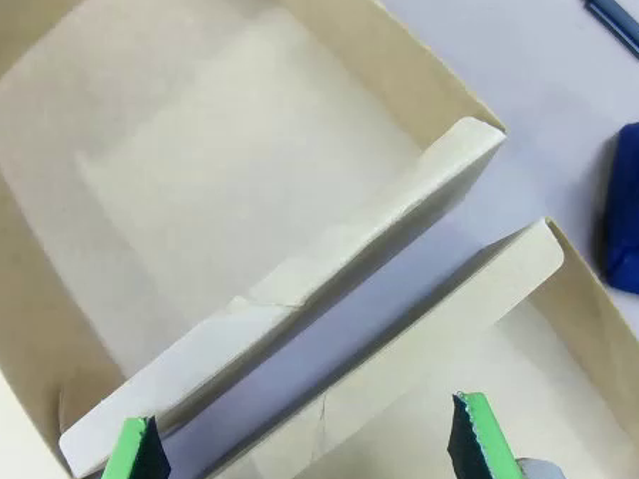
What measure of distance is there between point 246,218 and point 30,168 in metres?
0.136

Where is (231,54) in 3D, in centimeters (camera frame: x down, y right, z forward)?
(-9.9, -4.6, 26.2)

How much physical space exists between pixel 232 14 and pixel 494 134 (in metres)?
0.176

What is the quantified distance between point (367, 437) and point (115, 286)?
0.146 meters

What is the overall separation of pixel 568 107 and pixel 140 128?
226 millimetres

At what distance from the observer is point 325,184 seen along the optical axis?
0.247 m

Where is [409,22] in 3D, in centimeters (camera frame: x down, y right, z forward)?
(-11.7, 4.8, 25.7)

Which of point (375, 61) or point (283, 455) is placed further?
point (375, 61)

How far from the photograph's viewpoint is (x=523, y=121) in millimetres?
244

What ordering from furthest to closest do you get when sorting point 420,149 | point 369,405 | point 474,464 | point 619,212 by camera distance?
point 420,149 > point 619,212 > point 369,405 > point 474,464

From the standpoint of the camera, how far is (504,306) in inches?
5.76

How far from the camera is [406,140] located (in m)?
0.247

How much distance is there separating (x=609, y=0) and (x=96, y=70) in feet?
0.972

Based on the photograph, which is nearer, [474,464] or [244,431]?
[474,464]

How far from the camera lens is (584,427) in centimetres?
21.8

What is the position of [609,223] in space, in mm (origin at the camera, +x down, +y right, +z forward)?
(-10, 139, 220)

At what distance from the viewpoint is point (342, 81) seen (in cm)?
25.4

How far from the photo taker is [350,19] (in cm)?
20.6

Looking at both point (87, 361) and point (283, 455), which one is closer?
point (283, 455)

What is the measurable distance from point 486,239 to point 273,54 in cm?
14.2

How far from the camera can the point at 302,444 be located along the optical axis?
149mm

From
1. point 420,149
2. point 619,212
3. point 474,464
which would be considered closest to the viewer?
point 474,464

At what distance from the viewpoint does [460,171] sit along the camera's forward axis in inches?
6.15
